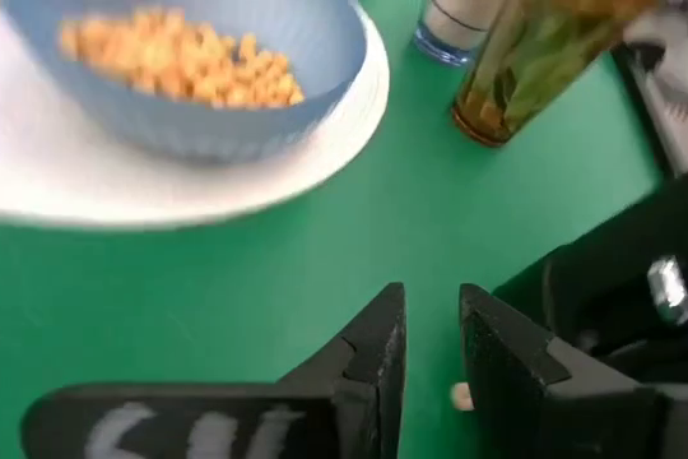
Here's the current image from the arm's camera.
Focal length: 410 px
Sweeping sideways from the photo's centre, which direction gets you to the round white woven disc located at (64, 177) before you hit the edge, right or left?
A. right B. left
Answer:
B.
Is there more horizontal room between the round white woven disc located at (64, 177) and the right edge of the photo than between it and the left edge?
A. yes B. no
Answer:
A.
